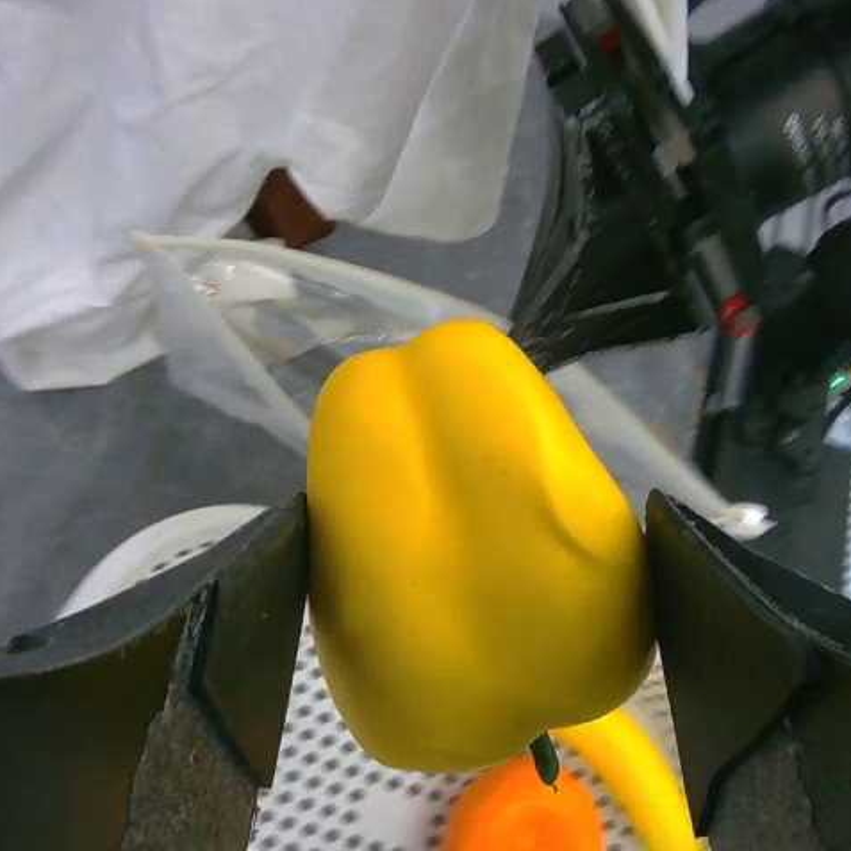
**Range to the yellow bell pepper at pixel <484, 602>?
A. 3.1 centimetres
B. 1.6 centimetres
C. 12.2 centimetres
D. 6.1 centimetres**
C. 12.2 centimetres

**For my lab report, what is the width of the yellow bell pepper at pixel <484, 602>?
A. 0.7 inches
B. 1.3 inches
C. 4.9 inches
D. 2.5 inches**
D. 2.5 inches

